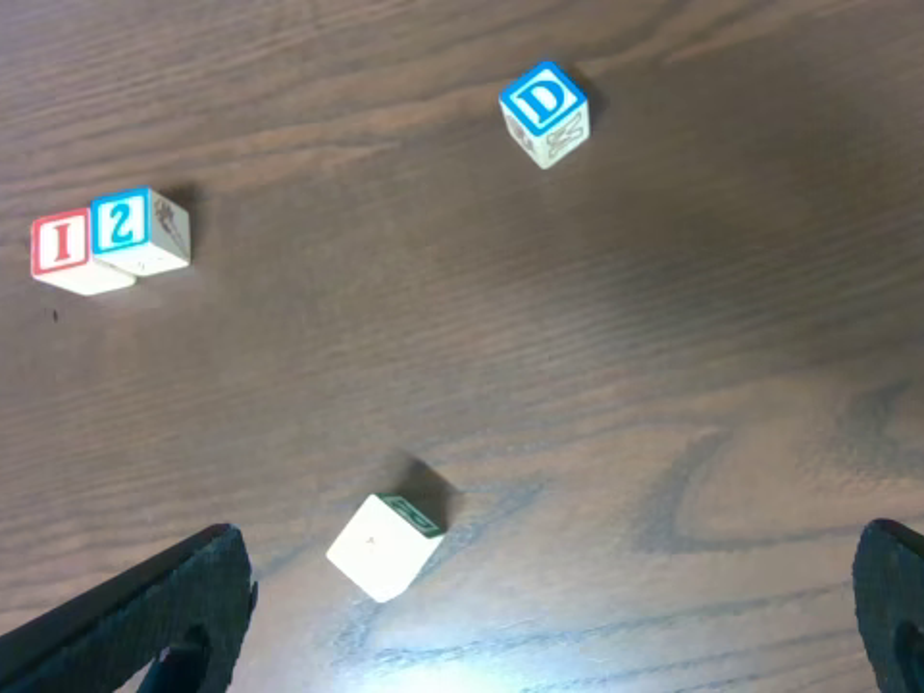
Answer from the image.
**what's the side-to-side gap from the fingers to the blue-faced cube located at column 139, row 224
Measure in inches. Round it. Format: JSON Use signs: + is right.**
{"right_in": -7}

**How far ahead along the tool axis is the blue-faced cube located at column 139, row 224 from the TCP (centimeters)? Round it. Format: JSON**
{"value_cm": 21}

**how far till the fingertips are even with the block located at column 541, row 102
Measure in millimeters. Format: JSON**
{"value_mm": 225}

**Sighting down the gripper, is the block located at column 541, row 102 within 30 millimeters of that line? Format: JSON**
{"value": false}

